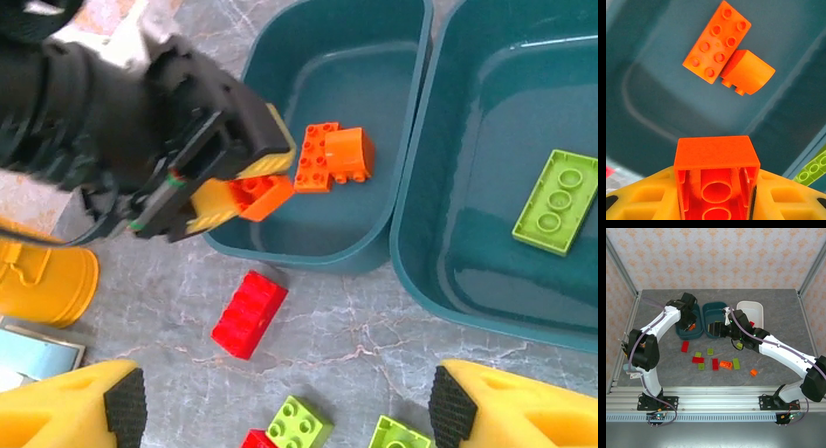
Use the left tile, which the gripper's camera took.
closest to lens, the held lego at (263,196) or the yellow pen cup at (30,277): The held lego
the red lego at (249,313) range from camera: 35.8 cm
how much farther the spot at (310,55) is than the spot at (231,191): 16.6 cm
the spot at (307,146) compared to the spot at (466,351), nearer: The spot at (466,351)
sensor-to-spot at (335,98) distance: 42.2 cm
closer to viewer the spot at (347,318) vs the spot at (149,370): The spot at (347,318)
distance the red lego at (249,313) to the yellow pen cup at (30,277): 22.6 cm
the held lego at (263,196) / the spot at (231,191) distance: 2.0 cm
